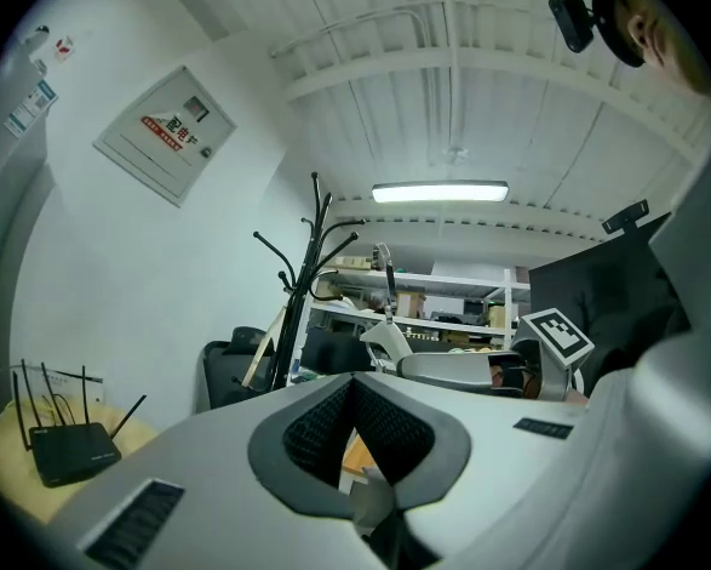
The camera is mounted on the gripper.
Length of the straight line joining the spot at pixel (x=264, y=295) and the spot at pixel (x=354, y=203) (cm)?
Roughly 177.0 centimeters in a straight line.
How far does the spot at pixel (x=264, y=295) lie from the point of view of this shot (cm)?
I'd estimate 137.4 centimeters.
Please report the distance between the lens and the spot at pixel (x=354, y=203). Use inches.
95.3 inches, roughly.
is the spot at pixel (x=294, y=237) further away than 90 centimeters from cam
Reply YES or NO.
YES
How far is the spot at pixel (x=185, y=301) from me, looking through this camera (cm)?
68.9 centimeters.
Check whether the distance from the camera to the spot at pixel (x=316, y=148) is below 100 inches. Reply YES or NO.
YES
